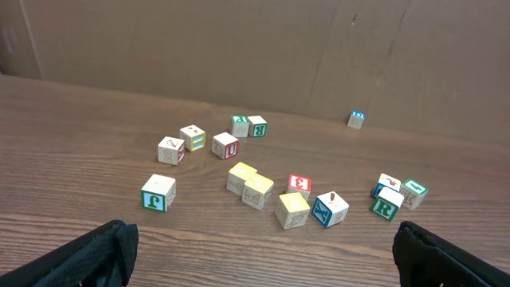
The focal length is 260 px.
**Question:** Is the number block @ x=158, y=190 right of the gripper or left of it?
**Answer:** left

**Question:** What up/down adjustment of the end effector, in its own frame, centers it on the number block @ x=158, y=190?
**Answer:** 10.8 cm down

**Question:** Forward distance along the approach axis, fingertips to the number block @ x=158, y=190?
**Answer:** 17.5 cm

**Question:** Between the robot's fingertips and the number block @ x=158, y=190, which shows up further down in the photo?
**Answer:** the robot's fingertips

